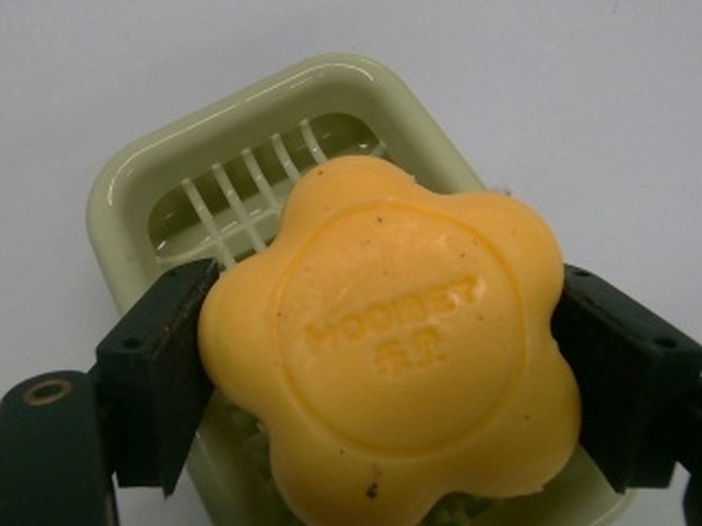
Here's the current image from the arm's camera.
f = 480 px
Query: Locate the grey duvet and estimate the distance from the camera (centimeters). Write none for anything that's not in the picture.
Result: none
Query: Can you see a pale green slatted soap dish?
Result: yes
Query: In this picture, how far from the camera is the orange flower-shaped soap near (391, 340)? Write none for anything that's not in the picture.
Result: approx. 6.6 centimetres
